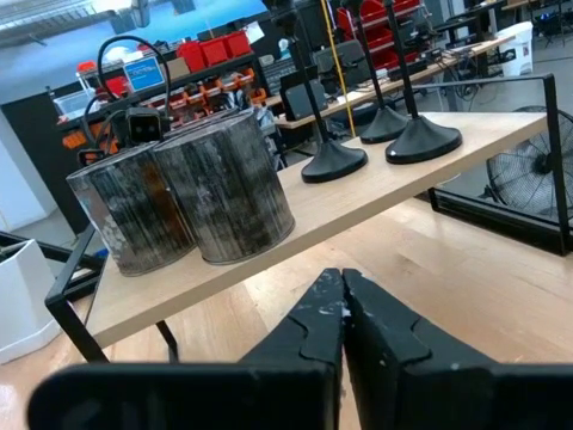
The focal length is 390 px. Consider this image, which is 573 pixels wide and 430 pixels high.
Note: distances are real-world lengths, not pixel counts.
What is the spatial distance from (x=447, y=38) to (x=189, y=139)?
15.557ft

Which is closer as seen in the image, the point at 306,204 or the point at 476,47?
the point at 306,204

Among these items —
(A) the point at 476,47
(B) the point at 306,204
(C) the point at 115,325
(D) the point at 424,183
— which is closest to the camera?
(C) the point at 115,325

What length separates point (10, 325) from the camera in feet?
1.90

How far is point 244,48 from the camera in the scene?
238.8 centimetres

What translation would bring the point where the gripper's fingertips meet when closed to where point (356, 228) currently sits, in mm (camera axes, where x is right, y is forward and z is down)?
(93, 481, 2)

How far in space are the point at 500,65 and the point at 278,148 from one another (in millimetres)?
2391

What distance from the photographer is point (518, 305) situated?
33.8 cm

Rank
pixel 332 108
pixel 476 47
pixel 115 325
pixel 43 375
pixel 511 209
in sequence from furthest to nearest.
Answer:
1. pixel 476 47
2. pixel 332 108
3. pixel 43 375
4. pixel 511 209
5. pixel 115 325

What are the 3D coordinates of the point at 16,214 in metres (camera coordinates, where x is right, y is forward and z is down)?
(-2.979, 4.321, -0.006)

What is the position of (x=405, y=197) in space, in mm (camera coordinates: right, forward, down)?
(93, 297, -13)

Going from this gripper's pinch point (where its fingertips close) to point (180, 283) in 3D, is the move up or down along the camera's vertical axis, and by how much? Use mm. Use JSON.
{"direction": "down", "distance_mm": 28}

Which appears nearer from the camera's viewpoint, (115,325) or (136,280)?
(115,325)

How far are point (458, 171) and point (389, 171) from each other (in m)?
0.06

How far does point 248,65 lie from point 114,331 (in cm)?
243.8

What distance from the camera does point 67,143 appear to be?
2.76 meters

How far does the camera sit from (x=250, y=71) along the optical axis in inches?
97.01

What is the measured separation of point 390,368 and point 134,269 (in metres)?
0.29

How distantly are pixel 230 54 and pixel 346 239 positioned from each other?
2.14 m

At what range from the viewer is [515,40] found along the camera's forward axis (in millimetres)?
3477

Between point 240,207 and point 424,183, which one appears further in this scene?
point 424,183

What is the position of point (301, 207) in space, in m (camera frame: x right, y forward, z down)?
(0.013, 0.325, -0.006)

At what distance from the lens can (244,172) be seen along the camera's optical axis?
26.8 cm

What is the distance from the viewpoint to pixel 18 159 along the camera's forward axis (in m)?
4.22

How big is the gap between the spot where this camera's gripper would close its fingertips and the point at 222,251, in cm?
17.7

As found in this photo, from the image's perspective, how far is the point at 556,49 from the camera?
5295 millimetres

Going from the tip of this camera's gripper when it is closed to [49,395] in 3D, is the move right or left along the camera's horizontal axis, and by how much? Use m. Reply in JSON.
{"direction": "left", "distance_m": 0.036}
